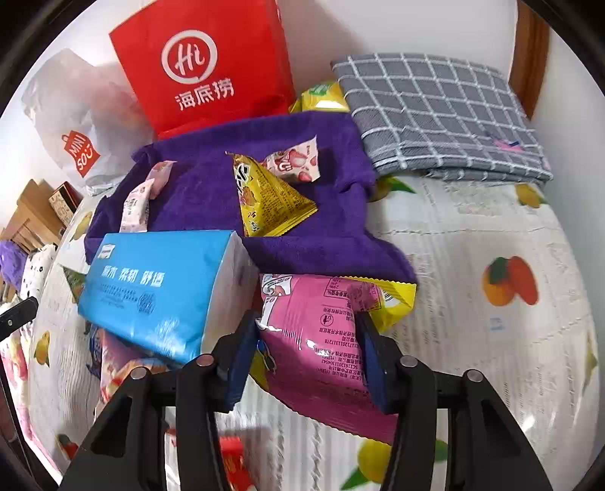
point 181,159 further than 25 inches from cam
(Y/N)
N
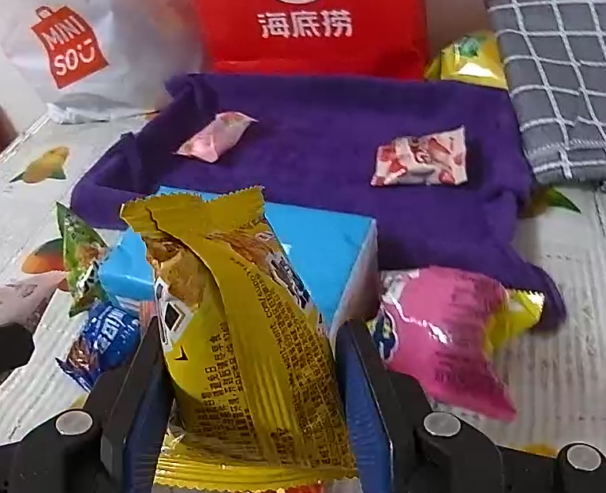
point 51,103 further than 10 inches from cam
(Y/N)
Y
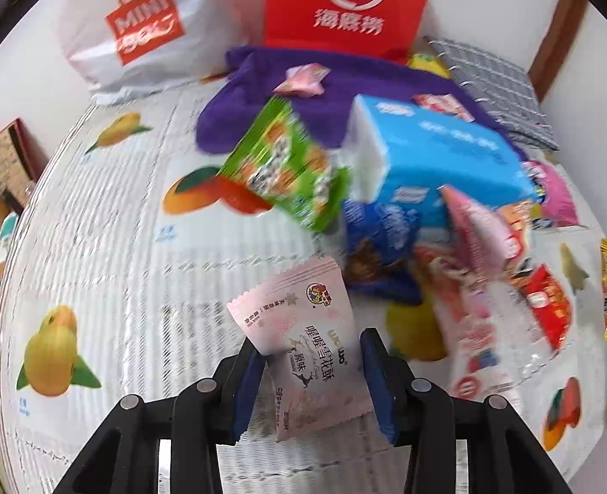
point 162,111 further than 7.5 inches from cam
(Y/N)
Y
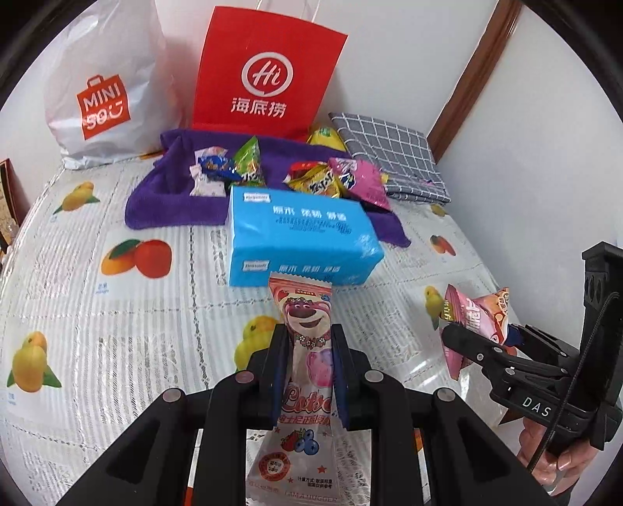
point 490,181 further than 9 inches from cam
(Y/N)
Y
